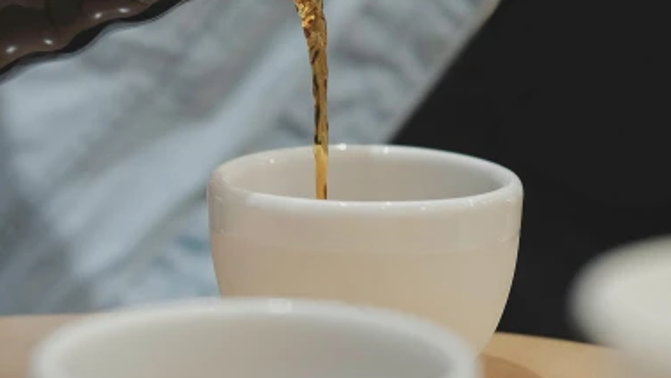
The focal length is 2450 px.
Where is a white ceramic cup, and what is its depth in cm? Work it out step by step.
Pixel: (371, 232)
Edges: (212, 214), (516, 246)
Span in pixels = sqrt((516 - 212)**2 + (246 - 214)**2) = 306 px
Physical span ~ 7.6 cm
Depth = focal length * physical span / span in pixels = 2450 * 7.6 / 306 = 60.8 cm
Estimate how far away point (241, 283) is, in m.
0.61
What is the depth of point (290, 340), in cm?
50.4
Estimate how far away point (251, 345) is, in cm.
50.6
